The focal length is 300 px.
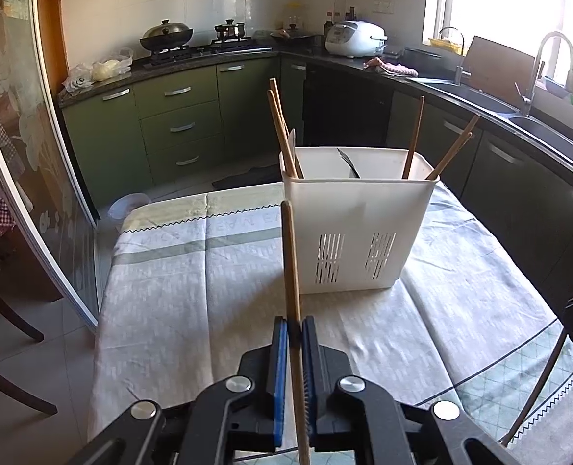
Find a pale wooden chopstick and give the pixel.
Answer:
(293, 274)

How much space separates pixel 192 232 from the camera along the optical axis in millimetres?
436

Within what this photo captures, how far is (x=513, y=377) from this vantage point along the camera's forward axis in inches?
9.63

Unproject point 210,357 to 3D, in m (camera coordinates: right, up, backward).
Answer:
(-0.080, -0.128, -0.287)

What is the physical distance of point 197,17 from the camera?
5.363 ft

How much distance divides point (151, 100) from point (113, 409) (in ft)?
5.124

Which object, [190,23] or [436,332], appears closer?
[436,332]

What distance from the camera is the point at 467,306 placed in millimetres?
328

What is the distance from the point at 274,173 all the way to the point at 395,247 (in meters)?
1.686

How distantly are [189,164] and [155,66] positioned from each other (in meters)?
0.653

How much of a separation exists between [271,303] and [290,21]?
2272mm

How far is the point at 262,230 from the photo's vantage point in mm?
437

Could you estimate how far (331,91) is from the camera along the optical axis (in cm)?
133.9

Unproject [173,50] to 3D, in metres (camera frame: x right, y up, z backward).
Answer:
(-0.690, 1.125, -1.507)

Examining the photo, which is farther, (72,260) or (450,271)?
(72,260)

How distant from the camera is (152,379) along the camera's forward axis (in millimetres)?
263

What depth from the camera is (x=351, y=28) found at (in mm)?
1277

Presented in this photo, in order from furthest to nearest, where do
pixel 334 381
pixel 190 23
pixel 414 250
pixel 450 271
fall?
pixel 190 23 → pixel 414 250 → pixel 450 271 → pixel 334 381
